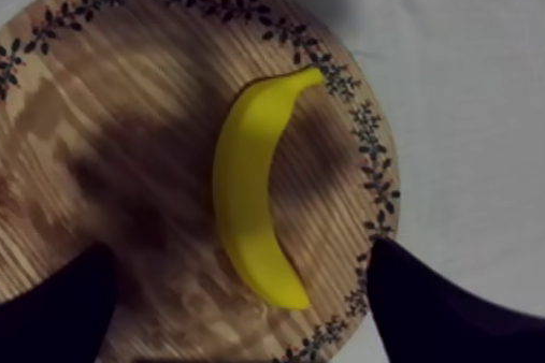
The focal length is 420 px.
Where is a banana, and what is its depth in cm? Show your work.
Position in the image: (256, 190)
Endpoints: (257, 294), (271, 78)
Apparent size = sqrt((271 - 257)**2 + (294 - 78)**2) = 216 px
Actual size ~ 12.4 cm
Depth = focal length * actual size / apparent size = 420 * 12.4 / 216 = 24.1 cm
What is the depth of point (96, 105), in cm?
23.2
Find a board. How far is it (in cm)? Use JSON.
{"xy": [79, 142], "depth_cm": 23.1}
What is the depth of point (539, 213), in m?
0.31
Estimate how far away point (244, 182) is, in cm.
22.2
